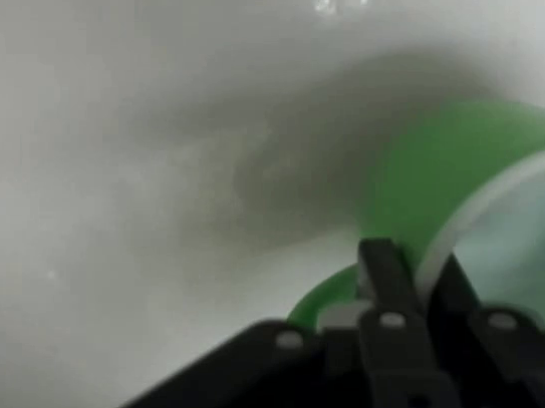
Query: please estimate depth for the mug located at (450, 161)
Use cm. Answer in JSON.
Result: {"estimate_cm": 17.6}
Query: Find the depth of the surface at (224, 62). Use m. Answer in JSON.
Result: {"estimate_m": 0.215}
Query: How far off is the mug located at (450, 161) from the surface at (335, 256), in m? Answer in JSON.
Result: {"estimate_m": 0.072}
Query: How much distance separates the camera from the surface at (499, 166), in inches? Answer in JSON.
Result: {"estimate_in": 6.0}
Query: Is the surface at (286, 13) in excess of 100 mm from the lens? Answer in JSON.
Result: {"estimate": true}
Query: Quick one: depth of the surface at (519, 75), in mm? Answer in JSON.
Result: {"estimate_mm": 227}
